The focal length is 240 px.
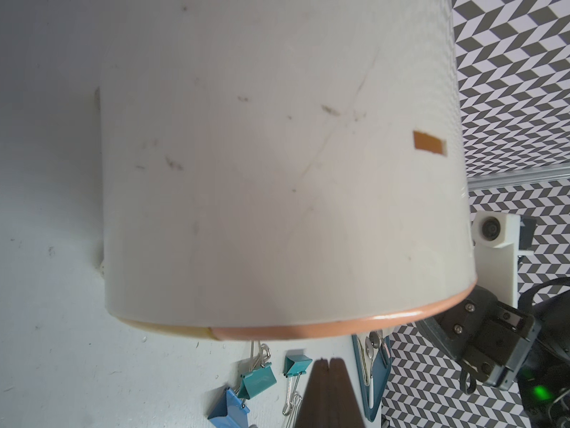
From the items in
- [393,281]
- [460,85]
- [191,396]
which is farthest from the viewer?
[460,85]

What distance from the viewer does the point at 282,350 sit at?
0.367 metres

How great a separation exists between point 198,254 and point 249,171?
0.103 feet

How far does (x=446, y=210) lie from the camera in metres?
0.090

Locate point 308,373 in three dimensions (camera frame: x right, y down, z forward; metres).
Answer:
(0.043, 0.267, 0.411)

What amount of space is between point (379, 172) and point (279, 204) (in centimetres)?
3.6

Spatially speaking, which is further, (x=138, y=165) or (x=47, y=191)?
(x=47, y=191)

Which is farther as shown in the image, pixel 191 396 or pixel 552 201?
pixel 552 201

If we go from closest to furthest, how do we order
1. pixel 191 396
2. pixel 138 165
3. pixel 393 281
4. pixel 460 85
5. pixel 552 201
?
1. pixel 393 281
2. pixel 138 165
3. pixel 191 396
4. pixel 460 85
5. pixel 552 201

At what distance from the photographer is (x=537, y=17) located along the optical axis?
0.284 metres

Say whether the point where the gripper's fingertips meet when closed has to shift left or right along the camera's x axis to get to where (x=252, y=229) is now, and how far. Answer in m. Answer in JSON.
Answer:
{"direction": "left", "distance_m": 0.023}

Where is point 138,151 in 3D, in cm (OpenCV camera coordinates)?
(-5.4, -2.2, 10.0)

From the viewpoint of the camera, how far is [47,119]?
0.652ft

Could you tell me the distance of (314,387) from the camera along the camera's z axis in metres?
0.070

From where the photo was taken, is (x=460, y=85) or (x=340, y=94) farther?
(x=460, y=85)

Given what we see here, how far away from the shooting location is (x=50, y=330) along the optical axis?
0.187 m

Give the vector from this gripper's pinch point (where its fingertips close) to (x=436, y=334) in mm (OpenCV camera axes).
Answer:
(125, 46, 106)

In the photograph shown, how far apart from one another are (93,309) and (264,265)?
0.199 meters

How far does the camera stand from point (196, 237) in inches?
3.33

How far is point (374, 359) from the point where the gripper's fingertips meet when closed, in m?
0.655

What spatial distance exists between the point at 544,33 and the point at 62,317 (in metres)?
0.608

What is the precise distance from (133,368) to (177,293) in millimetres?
191

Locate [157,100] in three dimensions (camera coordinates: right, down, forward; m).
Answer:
(-0.045, -0.038, 0.096)

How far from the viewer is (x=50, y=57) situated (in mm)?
204

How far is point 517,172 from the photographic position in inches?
24.64

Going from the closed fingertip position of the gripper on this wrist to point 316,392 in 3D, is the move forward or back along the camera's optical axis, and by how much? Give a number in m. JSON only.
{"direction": "back", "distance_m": 0.022}

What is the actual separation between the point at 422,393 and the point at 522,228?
0.748 meters
